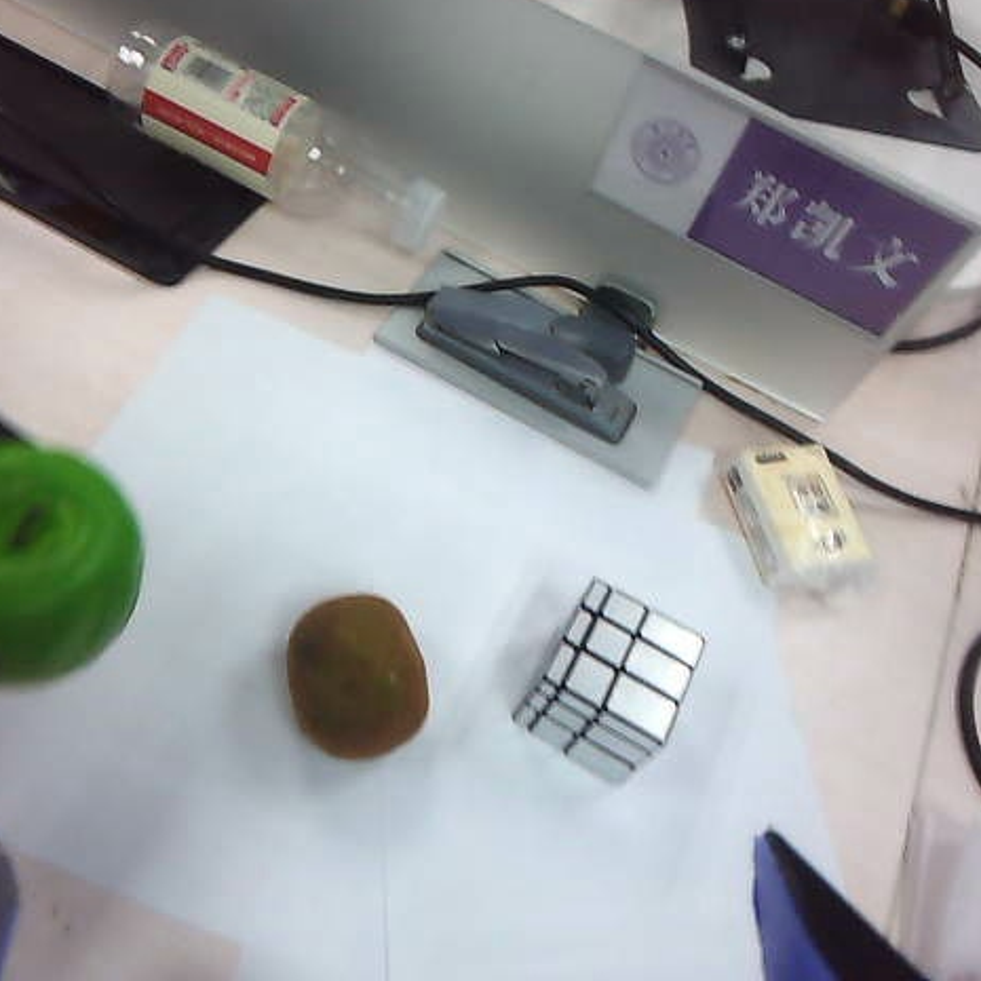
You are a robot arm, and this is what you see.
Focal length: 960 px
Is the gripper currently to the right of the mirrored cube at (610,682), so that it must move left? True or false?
false
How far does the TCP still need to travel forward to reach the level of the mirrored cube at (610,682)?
Around 0.242 m forward.
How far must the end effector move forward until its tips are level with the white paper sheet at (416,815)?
Looks like 0.218 m.
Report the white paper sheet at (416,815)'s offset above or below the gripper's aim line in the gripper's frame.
Move the gripper 0.267 m down.
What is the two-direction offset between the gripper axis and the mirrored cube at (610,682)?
Move 0.064 m right and 0.209 m down.
